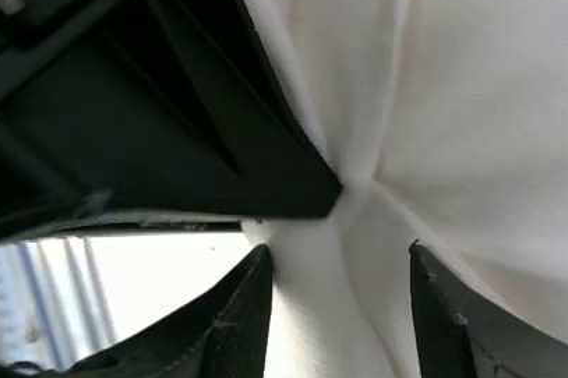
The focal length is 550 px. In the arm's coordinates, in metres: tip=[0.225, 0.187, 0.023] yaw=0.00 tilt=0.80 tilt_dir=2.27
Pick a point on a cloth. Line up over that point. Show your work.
Cloth: at (531, 45)
Where the gripper would land: (373, 237)
Gap right in the image ≈ 0.042 m
Gap up in the image ≈ 0.057 m
Image right, in the arm's axes = (cos(yaw), sin(yaw)) = (cos(0.00), sin(0.00)) = (1.000, 0.000)
Image up, in the arm's axes = (-sin(yaw), cos(yaw)) = (0.000, 1.000)
Move = gap right * image right + gap up * image up = 0.042 * (1.000, 0.000) + 0.057 * (0.000, 1.000) = (0.042, 0.057) m
New position = tip + move = (0.225, 0.187) + (0.042, 0.057) = (0.267, 0.244) m
Distance to move = sqrt(0.042^2 + 0.057^2) = 0.071 m
Lined up before moving (within 0.02 m)? 0.071 >= 0.02, so no
